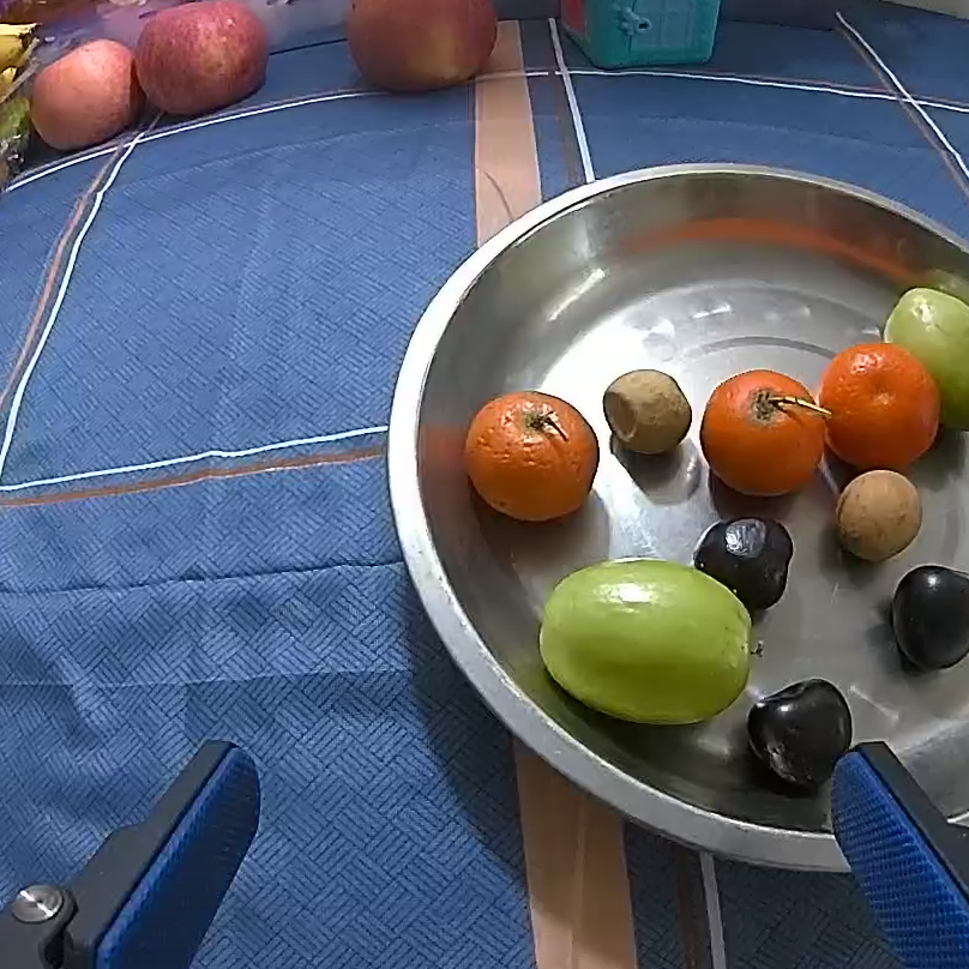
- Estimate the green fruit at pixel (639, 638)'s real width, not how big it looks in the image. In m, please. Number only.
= 0.05
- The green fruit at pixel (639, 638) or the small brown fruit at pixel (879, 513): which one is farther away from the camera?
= small brown fruit
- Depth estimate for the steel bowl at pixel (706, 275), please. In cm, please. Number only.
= 25
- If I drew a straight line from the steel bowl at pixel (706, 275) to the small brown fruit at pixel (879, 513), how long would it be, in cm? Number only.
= 11
